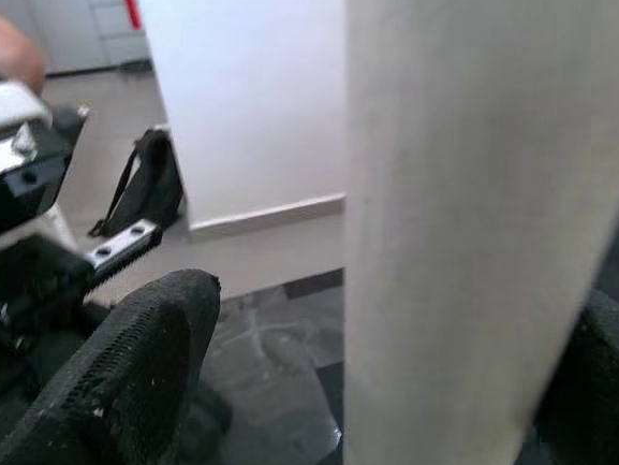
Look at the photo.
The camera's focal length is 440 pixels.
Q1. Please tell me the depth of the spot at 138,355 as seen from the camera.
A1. Roughly 0.065 meters.

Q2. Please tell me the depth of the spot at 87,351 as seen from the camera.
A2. Roughly 0.065 meters.

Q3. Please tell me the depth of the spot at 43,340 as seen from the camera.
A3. Roughly 0.168 meters.

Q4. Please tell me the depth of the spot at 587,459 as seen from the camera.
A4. Roughly 0.067 meters.

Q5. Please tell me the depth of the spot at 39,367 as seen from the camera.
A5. Roughly 0.167 meters.

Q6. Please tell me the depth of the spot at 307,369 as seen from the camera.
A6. Roughly 0.272 meters.

